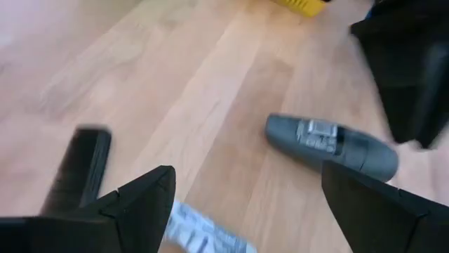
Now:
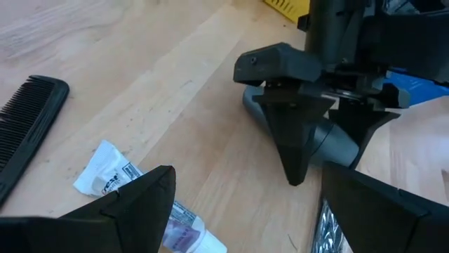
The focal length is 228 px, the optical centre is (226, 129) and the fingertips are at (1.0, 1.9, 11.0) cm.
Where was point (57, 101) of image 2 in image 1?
[103, 148]
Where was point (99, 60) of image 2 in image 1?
[131, 98]
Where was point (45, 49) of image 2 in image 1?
[83, 99]
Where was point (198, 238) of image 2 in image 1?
out of view
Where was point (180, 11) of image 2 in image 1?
[195, 32]
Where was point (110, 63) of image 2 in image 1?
[141, 100]
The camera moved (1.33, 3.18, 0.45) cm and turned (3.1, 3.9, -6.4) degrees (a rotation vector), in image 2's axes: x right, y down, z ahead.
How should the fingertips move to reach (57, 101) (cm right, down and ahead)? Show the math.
In image 1: (103, 148)
Lens distortion: small
Corrected for the turn = (103, 148) rotated by (-3.1, -3.9, 6.4) degrees = (79, 146)
Parallax in y = 146 − 101 = 45 px
Pixels from centre = 146 − 129 = 17 px
Depth = (focal length × move down − pixels from centre × move ahead) ÷ parallax = (228 × 3.18 − 17 × 0.45) ÷ 45 = (725.04 − 7.65) ÷ 45 = 717.39 ÷ 45 = 15.9 cm
Right of the camera = (x − centre x) × depth ÷ focal length = (57 − 226) × 15.9 ÷ 228 = -11.8 cm
Down from the camera = (y − centre y) × depth ÷ focal length = (101 − 129) × 15.9 ÷ 228 = -2.0 cm
Offset = (right, down, depth) − fingertips = (-11.8, -2.0, 15.9) − (1.0, 1.9, 11.0) = (-12.8, -3.9, 4.9) cm
Would the fingertips close on that exact spot? no
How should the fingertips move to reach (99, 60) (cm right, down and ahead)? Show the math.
In image 1: (131, 98)
Lens distortion: small
Corrected for the turn = (131, 98) rotated by (-3.1, -3.9, 6.4) degrees = (117, 98)
Parallax in y = 98 − 60 = 38 px
Pixels from centre = 98 − 129 = -31 px
Depth = (focal length × move down − pixels from centre × move ahead) ÷ parallax = (228 × 3.18 − (-31) × 0.45) ÷ 38 = (725.04 − (-13.95)) ÷ 38 = 738.99 ÷ 38 = 19.4 cm
Right of the camera = (x − centre x) × depth ÷ focal length = (99 − 226) × 19.4 ÷ 228 = -10.8 cm
Down from the camera = (y − centre y) × depth ÷ focal length = (60 − 129) × 19.4 ÷ 228 = -5.9 cm
Offset = (right, down, depth) − fingertips = (-10.8, -5.9, 19.4) − (1.0, 1.9, 11.0) = (-11.8, -7.8, 8.4) cm
Would the fingertips close on that exact spot? no
